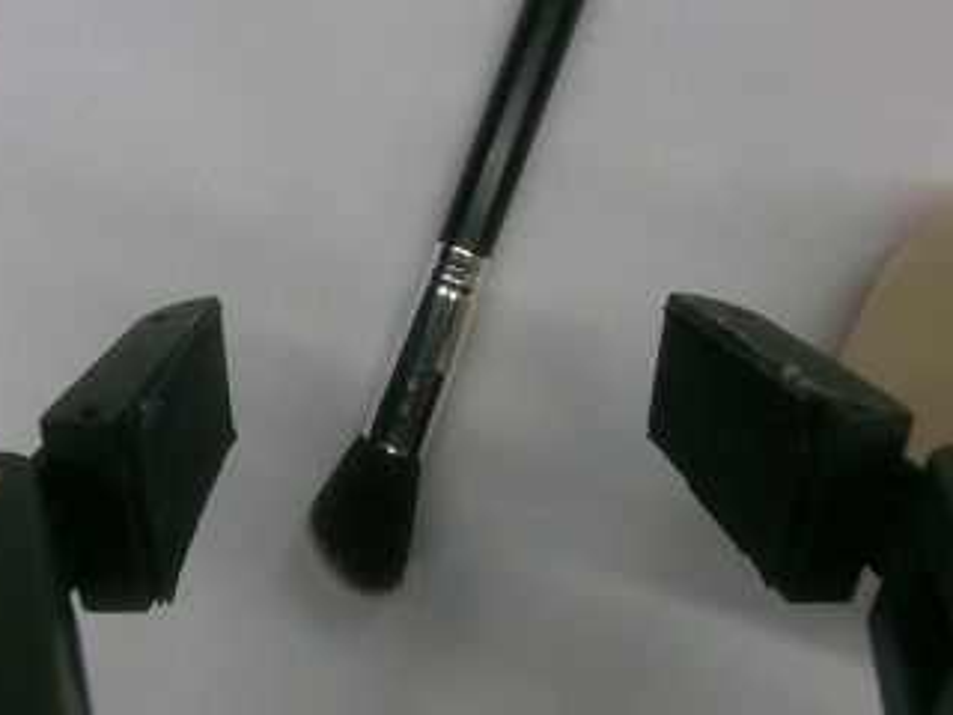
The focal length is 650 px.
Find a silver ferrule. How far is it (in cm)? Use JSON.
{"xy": [433, 341], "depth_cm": 14.2}
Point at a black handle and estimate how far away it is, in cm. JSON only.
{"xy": [528, 67], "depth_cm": 13.1}
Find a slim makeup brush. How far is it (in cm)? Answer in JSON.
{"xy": [367, 499], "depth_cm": 14.4}
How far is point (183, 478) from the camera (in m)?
0.084
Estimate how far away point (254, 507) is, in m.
0.160
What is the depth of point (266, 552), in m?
0.162
